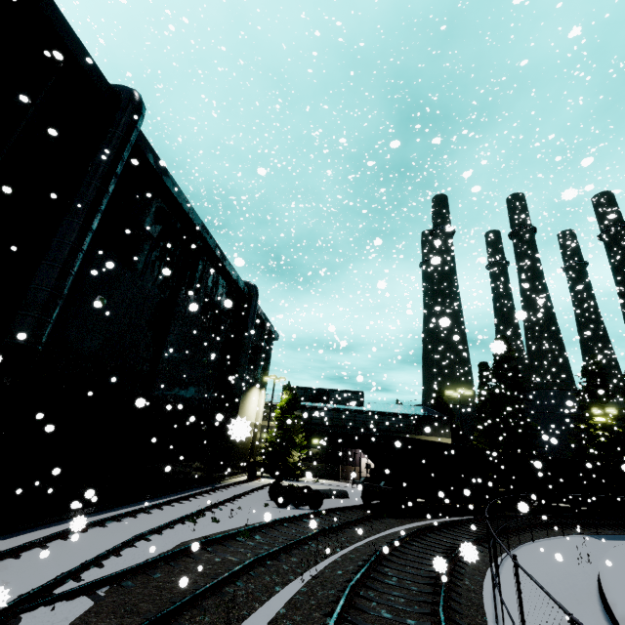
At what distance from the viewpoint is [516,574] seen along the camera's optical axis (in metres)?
4.82

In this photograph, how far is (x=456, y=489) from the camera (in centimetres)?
2130

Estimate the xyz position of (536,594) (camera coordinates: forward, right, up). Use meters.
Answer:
(9.59, 6.88, -8.65)

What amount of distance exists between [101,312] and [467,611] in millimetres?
16040

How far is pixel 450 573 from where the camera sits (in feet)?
31.9

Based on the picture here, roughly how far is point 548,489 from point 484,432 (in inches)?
397

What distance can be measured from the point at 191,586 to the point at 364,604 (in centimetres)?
412

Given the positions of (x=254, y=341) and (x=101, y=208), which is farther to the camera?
(x=254, y=341)

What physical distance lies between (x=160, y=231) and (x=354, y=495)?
24.0 meters

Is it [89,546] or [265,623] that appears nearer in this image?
[265,623]

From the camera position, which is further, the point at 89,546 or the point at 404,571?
the point at 404,571

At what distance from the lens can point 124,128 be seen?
12008 mm

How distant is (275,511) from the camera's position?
55.3 ft

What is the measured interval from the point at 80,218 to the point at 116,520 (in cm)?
1092

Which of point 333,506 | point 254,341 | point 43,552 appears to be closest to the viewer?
point 43,552

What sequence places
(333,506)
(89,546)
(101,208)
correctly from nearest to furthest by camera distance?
1. (89,546)
2. (101,208)
3. (333,506)

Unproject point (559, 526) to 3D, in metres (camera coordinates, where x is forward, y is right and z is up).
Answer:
(19.66, 15.51, -13.48)

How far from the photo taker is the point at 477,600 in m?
8.52

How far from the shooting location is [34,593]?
5930 millimetres

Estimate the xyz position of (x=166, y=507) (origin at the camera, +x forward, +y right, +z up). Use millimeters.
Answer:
(14742, -6887, -9191)

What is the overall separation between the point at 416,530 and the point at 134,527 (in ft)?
38.0

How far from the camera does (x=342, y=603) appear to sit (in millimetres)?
6809

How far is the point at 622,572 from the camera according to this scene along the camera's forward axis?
1177cm
